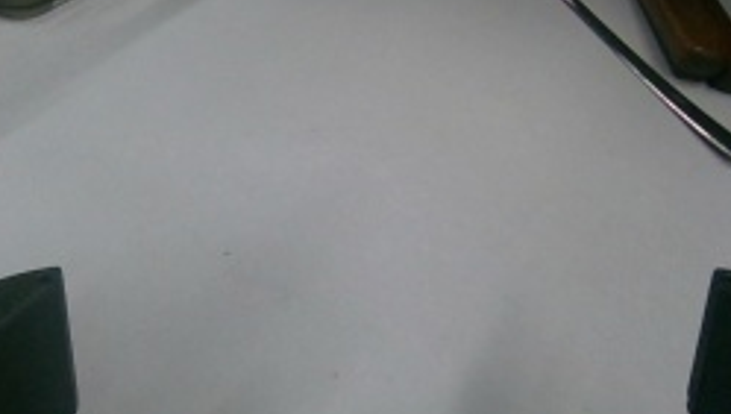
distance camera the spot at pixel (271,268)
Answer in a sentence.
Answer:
Looking through the camera, the spot at pixel (271,268) is about 151 mm away.
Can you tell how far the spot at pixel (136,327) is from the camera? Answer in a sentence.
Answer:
The camera's distance to the spot at pixel (136,327) comes out to 134 mm.
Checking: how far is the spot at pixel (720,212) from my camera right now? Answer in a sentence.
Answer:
The z-distance from the camera to the spot at pixel (720,212) is 198 mm.
